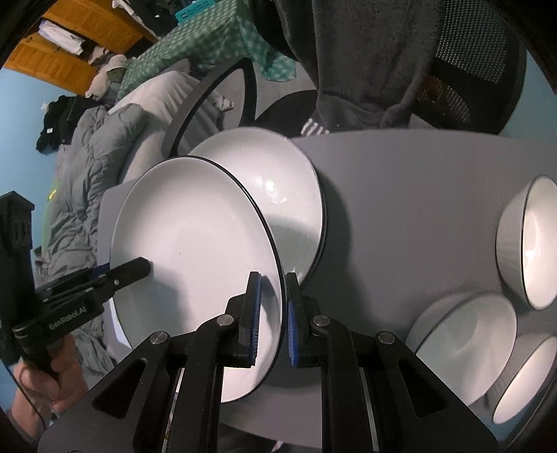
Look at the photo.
The actual distance between the grey duvet at [93, 156] and pixel [244, 370] is close to 0.905m.
Depth comparison of pixel [134, 100] and the grey duvet at [93, 156]: the farther is pixel [134, 100].
In camera coordinates, pixel [357, 208] has a depth of 0.170m.
Between pixel [171, 278] and pixel [365, 128], the one that comes first in depth is pixel [171, 278].
The depth of pixel [244, 370] is 0.114m.
The distance separating pixel [357, 208] and pixel [231, 50] is roughly 1.319m.
Pixel [401, 109] is at a depth of 0.268m.
